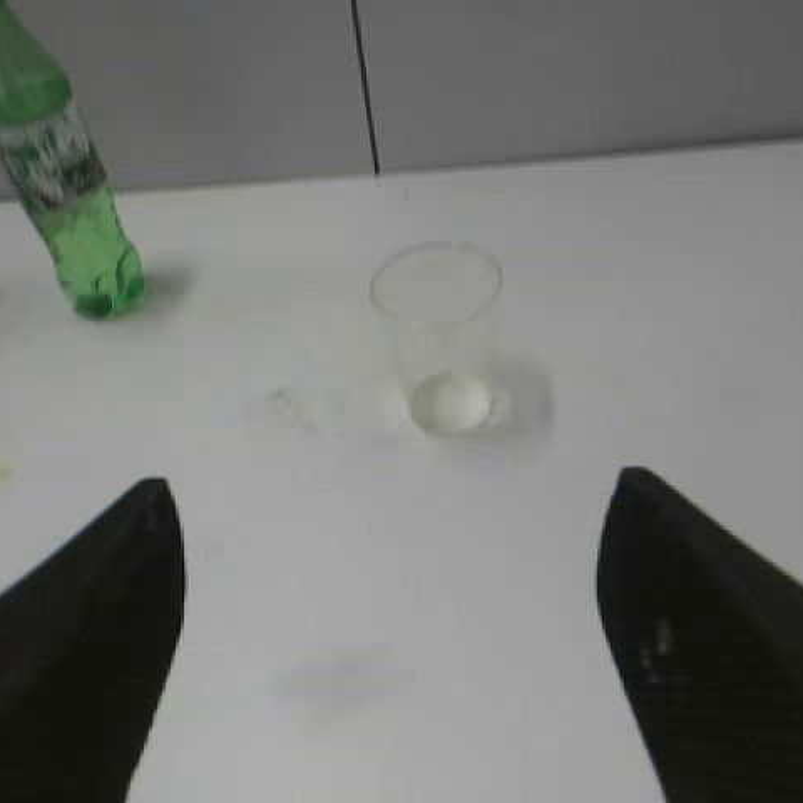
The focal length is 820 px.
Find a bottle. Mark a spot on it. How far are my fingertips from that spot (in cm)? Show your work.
Where the fingertips would meet: pixel (394, 543), depth: about 12.1 cm
Bottle: pixel (20, 91), depth: about 50.5 cm
Forward = object depth - fingertip depth = 50.5 - 12.1 = 38.4 cm
Right of the fingertips: about -23.1 cm
Down from the fingertips: about -19.6 cm
Straight-line distance = sqrt(forward^2 + right^2 + down^2) = sqrt(38.4^2 + (-23.1)^2 + (-19.6)^2) = 48.9 cm
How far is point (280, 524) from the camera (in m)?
0.45
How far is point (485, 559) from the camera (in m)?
0.42
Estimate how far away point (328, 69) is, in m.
0.65
